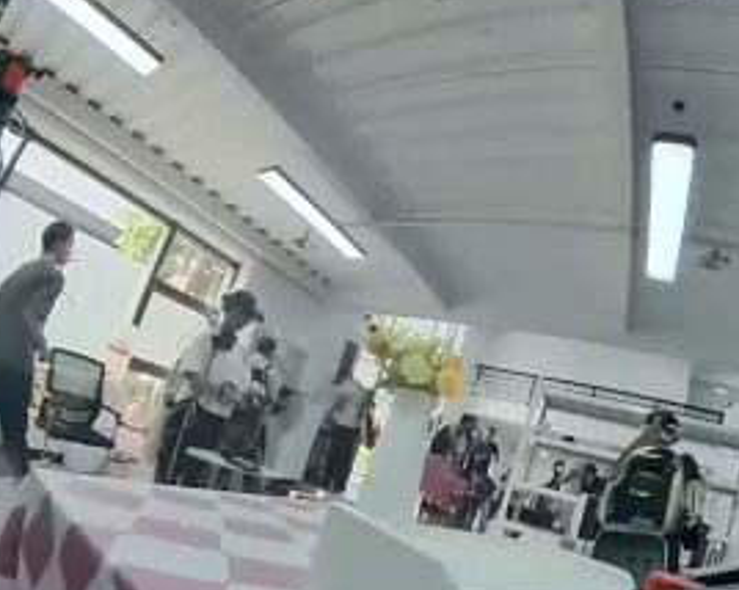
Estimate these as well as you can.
Query: What distance separates the box near (384, 566) from the camera? Report lengths in m. Just the number.
Result: 0.20
Query: Guess how far point (293, 288) is from the lens. Report lengths in m. Just the number.
Result: 5.49
Query: What's the distance to point (390, 572) from the camera position? Report lengths in m. Just the number.
Result: 0.19
Query: Roughly how far is point (704, 252) from the box near (384, 566) in the actual scene? Report lengths in m. Just the number.
Result: 3.40
Query: From where the camera sits, does point (657, 271) lie nearer than point (483, 274)?
Result: Yep
Query: is the camera less than 5.6 meters away from point (704, 252)
Result: Yep
Query: How far is point (434, 194) from where the picture was taken? Report lengths in m. Just the number.
Result: 3.49
